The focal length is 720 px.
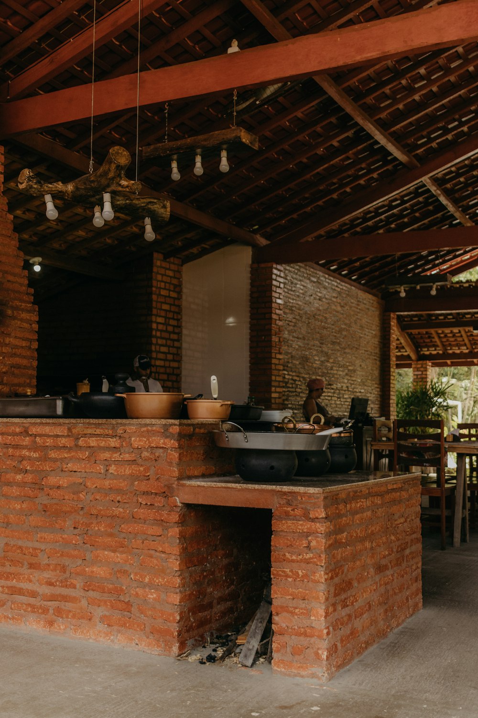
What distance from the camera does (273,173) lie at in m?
8.05

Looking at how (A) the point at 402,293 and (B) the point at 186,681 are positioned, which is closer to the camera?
(B) the point at 186,681

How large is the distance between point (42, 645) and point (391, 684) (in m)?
1.66

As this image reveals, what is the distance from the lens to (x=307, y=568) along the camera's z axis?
308 centimetres

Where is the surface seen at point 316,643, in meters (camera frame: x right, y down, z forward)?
(0.33, 1.19, 3.04)

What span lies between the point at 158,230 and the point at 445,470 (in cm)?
426

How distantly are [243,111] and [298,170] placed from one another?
1966 mm

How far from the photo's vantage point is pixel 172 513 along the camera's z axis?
3393 mm

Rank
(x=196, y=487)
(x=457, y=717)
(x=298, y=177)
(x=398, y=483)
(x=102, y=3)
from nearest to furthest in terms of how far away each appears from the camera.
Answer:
(x=457, y=717)
(x=196, y=487)
(x=398, y=483)
(x=102, y=3)
(x=298, y=177)

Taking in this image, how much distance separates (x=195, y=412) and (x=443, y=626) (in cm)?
178

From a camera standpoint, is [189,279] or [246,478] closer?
[246,478]

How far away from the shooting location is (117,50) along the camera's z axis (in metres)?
5.61

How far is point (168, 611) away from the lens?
334 centimetres

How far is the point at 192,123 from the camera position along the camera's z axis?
262 inches

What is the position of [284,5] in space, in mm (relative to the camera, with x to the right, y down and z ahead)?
(371, -2898, 5949)

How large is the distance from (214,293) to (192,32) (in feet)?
13.8

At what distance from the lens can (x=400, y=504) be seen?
404cm

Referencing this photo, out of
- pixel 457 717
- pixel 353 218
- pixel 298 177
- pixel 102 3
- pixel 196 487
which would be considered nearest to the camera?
pixel 457 717

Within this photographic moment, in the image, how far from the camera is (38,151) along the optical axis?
6043mm

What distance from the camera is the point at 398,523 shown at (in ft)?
13.1

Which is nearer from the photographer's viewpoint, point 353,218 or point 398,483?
point 398,483

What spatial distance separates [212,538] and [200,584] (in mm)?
235

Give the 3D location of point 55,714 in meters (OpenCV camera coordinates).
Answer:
(-0.68, 1.31, 2.67)
